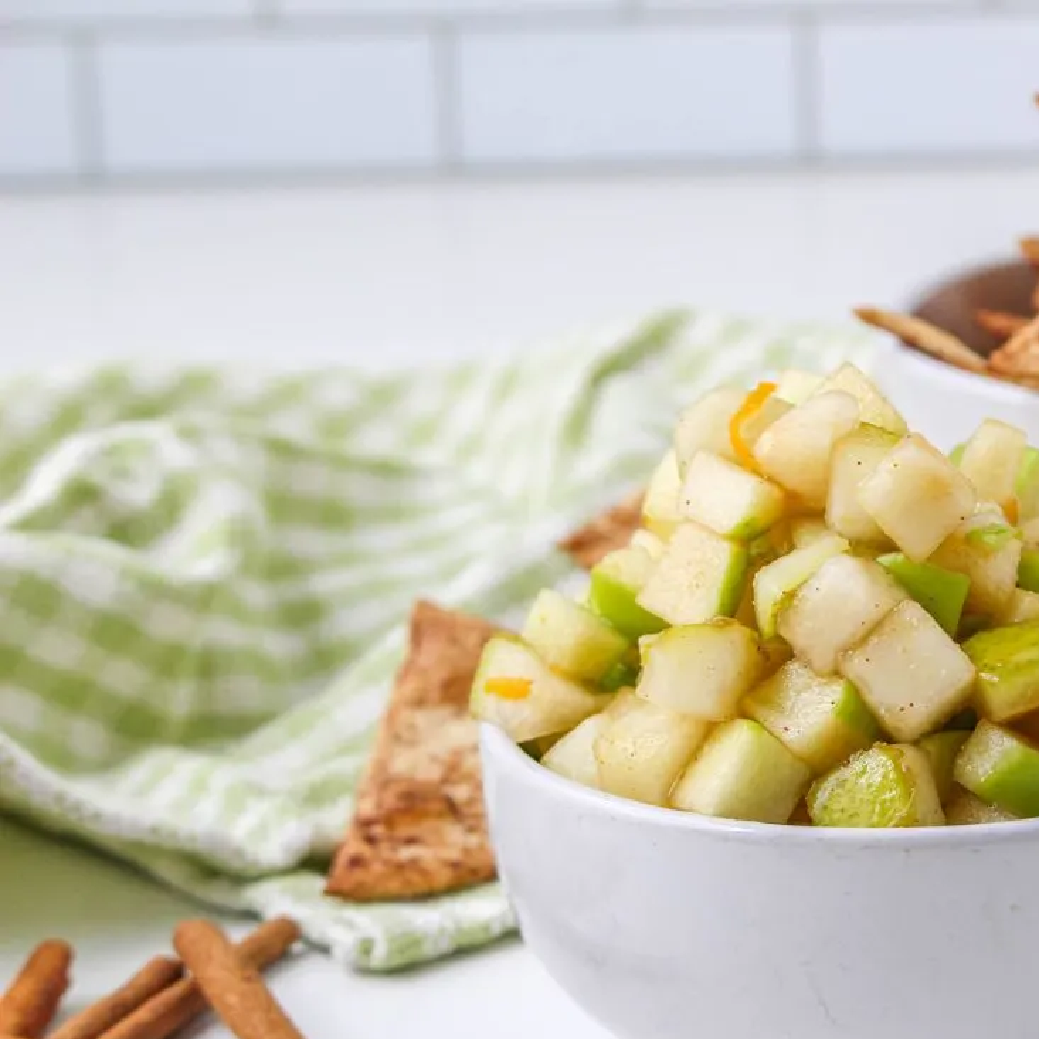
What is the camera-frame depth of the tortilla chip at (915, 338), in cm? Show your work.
Opposite edges: (859, 306), (988, 371)
Actual span across the view ≈ 3.3 cm
Apparent span = √((988 − 859)² + (371 − 306)²) = 144 px
Focal length ≈ 4930 px
Distance from the camera = focal length × actual span / apparent span = 4930 × 3.3 / 144 = 113.0 cm
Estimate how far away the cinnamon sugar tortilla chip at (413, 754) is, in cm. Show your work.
Opposite edges: (482, 618), (390, 901)
Actual span across the view ≈ 6.6 cm
Apparent span = √((482 − 390)² + (901 − 618)²) = 298 px
Distance from the camera = focal length × actual span / apparent span = 4930 × 6.6 / 298 = 109.2 cm
